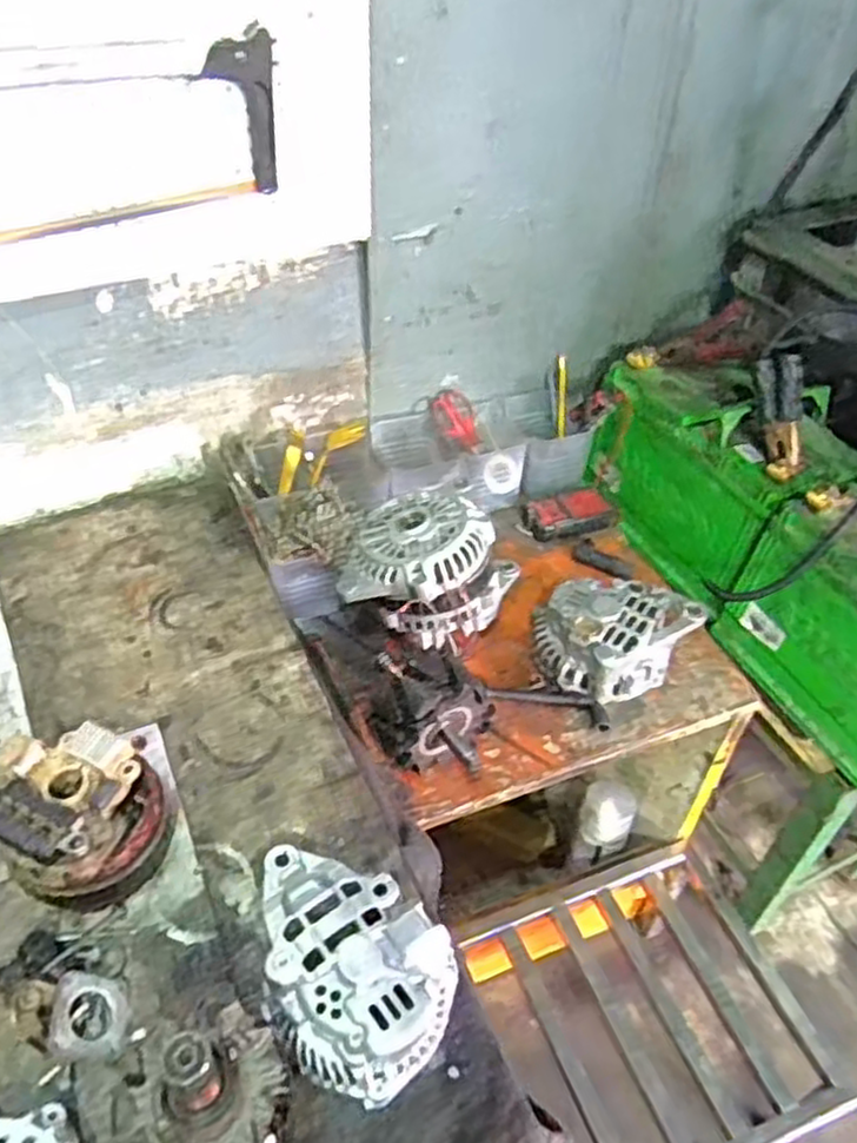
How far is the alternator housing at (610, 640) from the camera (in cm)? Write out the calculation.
Edge pixels: (532, 618), (708, 617)
Physical span ≈ 18.1 cm
Apparent span = √((708 - 532)² + (618 - 617)²) = 176 px
Focal length ≈ 840 px
Distance = focal length · physical span / apparent span = 840 · 18.1 / 176 = 86.4 cm
